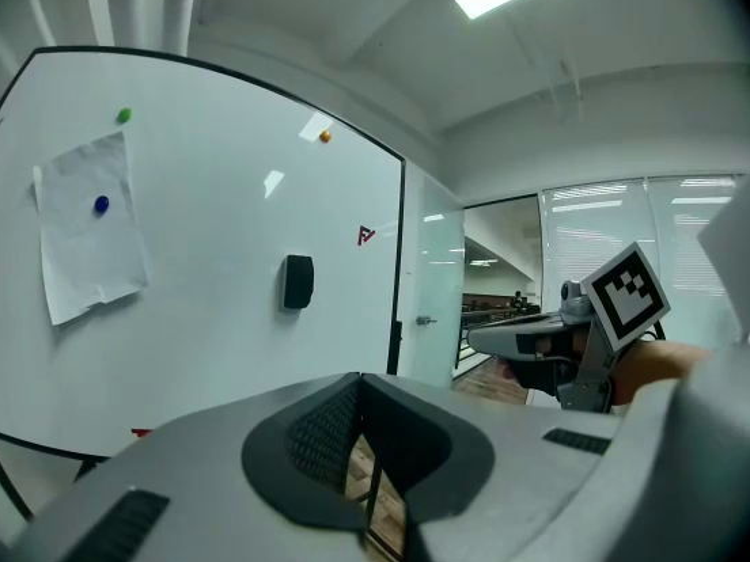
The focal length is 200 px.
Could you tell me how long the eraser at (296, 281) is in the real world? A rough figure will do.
0.12 m

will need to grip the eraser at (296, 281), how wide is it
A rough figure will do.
0.07 m

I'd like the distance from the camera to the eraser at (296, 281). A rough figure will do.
0.42 m

